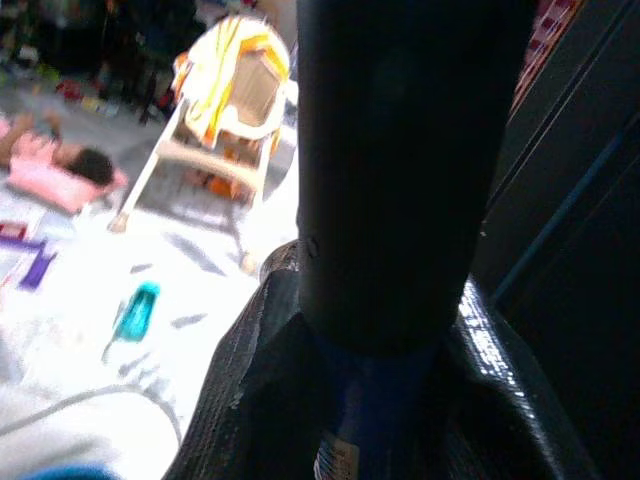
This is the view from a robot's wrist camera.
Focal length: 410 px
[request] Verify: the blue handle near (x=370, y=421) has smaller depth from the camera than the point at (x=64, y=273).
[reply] Yep.
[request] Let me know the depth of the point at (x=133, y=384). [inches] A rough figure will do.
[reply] It's 39 in away.
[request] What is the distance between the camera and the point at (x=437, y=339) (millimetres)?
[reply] Close to 61 mm.
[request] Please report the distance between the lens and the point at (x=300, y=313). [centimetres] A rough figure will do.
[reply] Around 6 cm.
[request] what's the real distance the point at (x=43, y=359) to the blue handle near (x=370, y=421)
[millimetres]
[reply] Looks like 1152 mm.
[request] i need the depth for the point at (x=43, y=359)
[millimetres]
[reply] Roughly 965 mm from the viewpoint.
